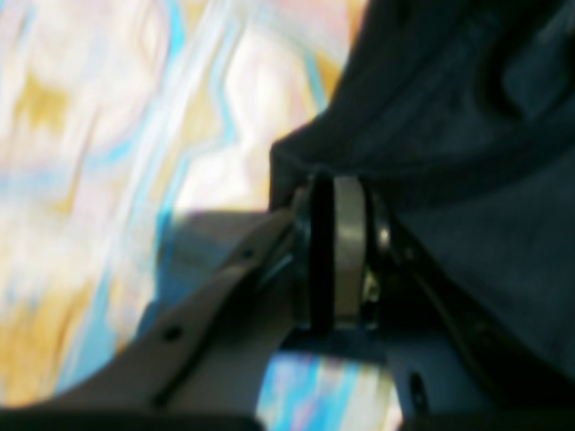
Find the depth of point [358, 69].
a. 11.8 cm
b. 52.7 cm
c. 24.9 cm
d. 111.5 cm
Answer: a. 11.8 cm
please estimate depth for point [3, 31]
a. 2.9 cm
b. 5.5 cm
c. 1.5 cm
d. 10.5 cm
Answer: d. 10.5 cm
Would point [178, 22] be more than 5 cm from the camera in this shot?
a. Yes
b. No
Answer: a. Yes
